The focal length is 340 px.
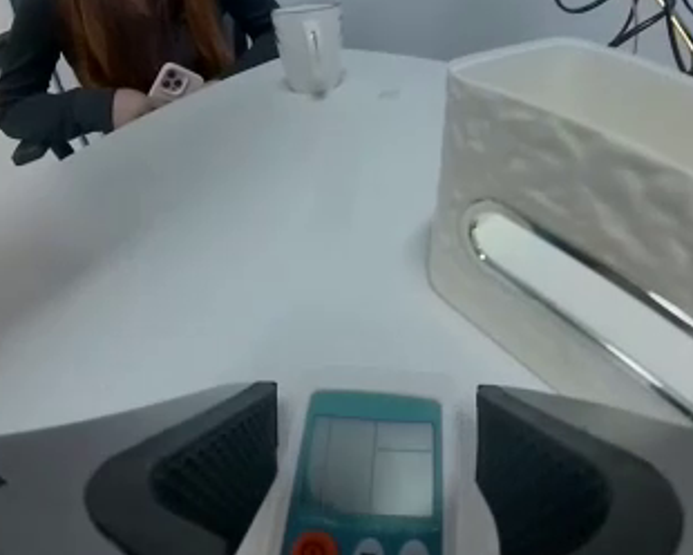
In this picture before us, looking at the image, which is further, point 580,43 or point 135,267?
point 135,267

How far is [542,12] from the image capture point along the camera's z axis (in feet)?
2.386

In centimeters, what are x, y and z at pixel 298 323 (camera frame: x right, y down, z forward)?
(-2.4, 2.3, 16.8)

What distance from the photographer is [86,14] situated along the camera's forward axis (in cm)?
36.1

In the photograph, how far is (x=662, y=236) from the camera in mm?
62

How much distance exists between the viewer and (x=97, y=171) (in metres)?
0.291

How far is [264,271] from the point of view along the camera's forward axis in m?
0.191

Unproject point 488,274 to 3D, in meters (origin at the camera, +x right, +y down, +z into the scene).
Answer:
(0.056, 0.000, 0.127)

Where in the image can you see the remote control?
(361,551)

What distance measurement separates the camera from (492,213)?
0.106m

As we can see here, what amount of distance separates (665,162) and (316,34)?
339mm

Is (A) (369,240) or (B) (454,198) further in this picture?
(A) (369,240)

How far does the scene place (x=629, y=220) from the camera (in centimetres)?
6.8

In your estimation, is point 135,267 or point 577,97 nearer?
point 577,97

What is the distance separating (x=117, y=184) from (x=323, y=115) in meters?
0.208

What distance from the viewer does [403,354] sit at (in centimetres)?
15.3

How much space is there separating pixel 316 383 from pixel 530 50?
177 millimetres

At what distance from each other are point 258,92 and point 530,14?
95.4 centimetres
